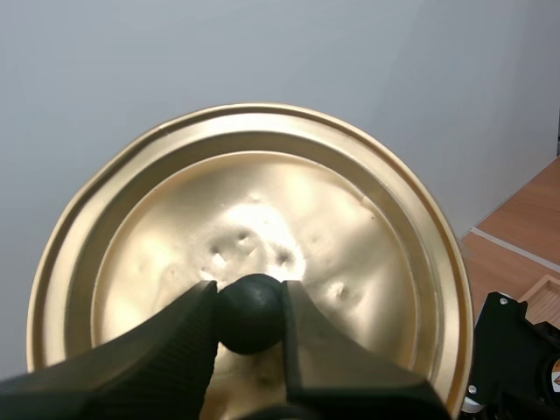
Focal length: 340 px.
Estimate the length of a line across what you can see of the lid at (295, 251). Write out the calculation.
Physical span ≈ 16.3 cm
Endpoints: (56, 226), (463, 269)
Apparent span = √((463 − 56)² + (269 − 226)²) = 409 px
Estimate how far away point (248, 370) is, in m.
0.130
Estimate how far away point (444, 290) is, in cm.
13.3
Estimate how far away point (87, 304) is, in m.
0.141
